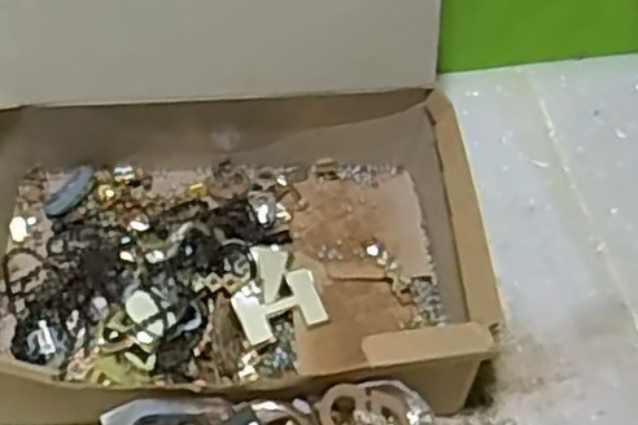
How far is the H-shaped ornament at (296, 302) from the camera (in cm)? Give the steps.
Edges: (239, 323), (318, 292)
Real size ≈ 5.8 cm
Size in the image = √((318 − 239)² + (323 − 292)²) = 85 px
Focal length ≈ 860 px
Depth = focal length × real size ÷ size in the image = 860 × 5.8 ÷ 85 = 58.7 cm
